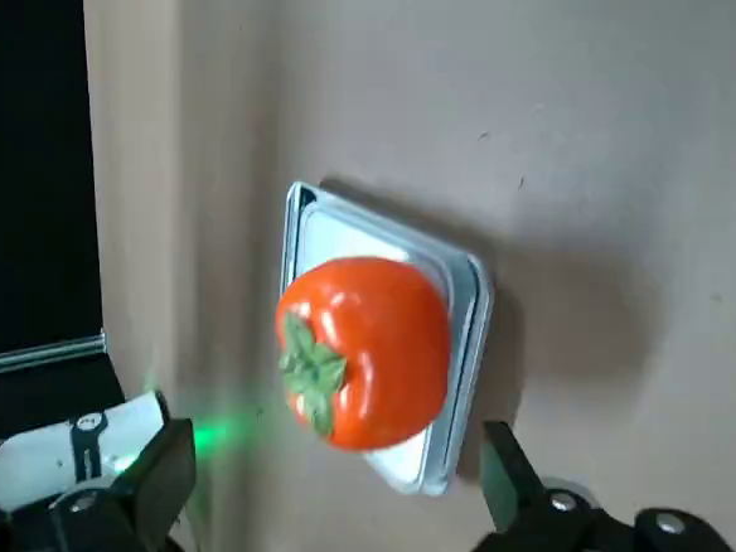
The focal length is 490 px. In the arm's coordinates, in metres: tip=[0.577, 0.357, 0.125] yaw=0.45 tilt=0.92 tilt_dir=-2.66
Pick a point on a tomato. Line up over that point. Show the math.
Tomato: at (366, 353)
Spot straight below the gripper: (556, 346)
Offset right in the image ≈ -0.023 m
Offset up in the image ≈ 0.011 m
Image right, in the arm's axes = (cos(yaw), sin(yaw)) = (cos(0.45), sin(0.45)) = (0.900, 0.435)
Image up, in the arm's axes = (-sin(yaw), cos(yaw)) = (-0.435, 0.900)
Move = offset right · image right + offset up · image up = -0.023 · (0.900, 0.435) + 0.011 · (-0.435, 0.900) = (-0.025, 0.000) m
Target = tip + move = (0.577, 0.357) + (-0.025, 0.000) = (0.552, 0.357) m
Length of the move = √((-0.025)² + 0.000²) = 0.025 m
Lined up already (within 0.02 m)? 0.025 ≥ 0.02, so no
